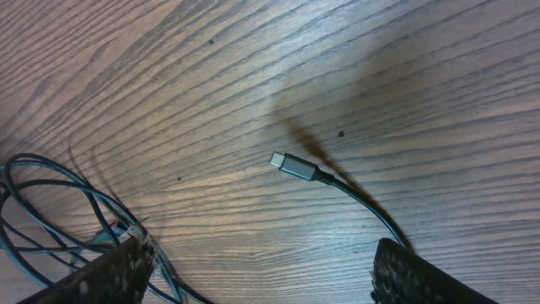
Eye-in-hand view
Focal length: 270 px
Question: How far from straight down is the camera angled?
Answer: about 27°

